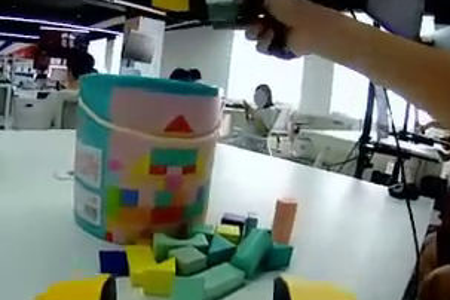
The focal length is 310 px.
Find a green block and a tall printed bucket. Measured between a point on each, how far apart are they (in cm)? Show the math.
Green block: pixel (250, 253), depth ≈ 32.3 cm
Tall printed bucket: pixel (147, 131), depth ≈ 34.4 cm
Gap across the image ≈ 17.4 cm
Depth gap = 34.4 - 32.3 = 2.1 cm
Total distance = √(gap across the image² + depth gap²) = √(17.4² + 2.1²) = 17.5 cm
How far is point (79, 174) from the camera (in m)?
0.39
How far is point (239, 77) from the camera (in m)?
5.71
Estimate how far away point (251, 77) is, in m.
5.56
